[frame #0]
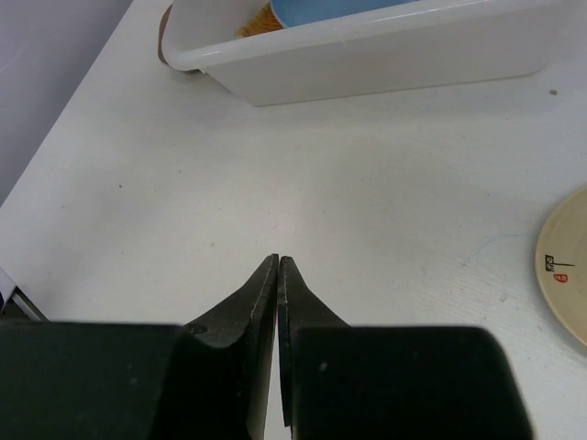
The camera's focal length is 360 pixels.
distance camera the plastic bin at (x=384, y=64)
334 millimetres.
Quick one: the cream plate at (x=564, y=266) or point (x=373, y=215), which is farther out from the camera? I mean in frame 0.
Point (x=373, y=215).
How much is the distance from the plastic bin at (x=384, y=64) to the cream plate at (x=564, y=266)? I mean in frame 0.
228 millimetres.
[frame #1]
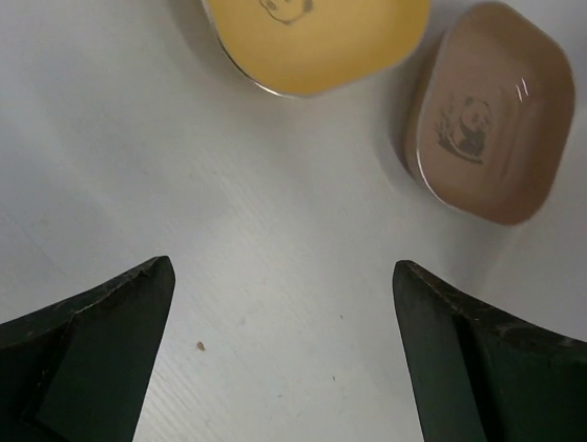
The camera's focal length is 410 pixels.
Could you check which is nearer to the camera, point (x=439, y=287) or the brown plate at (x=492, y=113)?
Point (x=439, y=287).
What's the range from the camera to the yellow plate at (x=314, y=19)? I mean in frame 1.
259 millimetres.
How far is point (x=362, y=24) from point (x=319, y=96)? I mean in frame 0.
140 millimetres.
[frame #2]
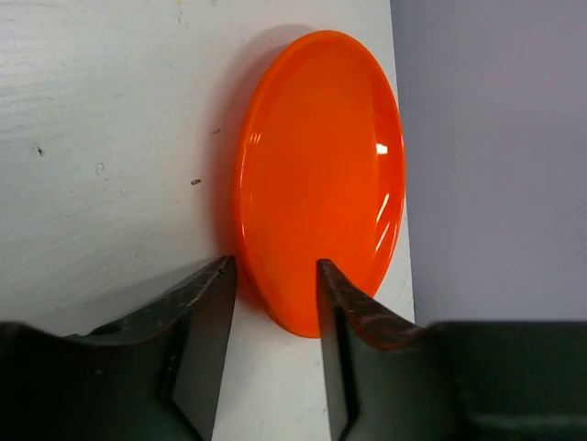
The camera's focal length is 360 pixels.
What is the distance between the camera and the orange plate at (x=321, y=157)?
180 millimetres.
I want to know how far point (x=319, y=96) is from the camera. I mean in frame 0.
415 millimetres.
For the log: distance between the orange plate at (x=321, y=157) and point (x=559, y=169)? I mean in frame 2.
219 millimetres.
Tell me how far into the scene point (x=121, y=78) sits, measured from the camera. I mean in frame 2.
107 millimetres.
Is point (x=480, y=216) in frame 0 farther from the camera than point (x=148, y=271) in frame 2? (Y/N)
Y.
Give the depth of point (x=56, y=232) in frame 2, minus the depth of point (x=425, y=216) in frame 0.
-239 millimetres.
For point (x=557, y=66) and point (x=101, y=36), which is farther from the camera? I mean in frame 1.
Point (x=557, y=66).
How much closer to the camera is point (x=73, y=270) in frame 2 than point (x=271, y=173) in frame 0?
318 millimetres.
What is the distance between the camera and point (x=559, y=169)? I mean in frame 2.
278 millimetres.
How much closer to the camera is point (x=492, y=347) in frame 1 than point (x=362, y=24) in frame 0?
204 millimetres.
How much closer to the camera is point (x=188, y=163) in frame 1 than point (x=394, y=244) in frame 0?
97 millimetres.
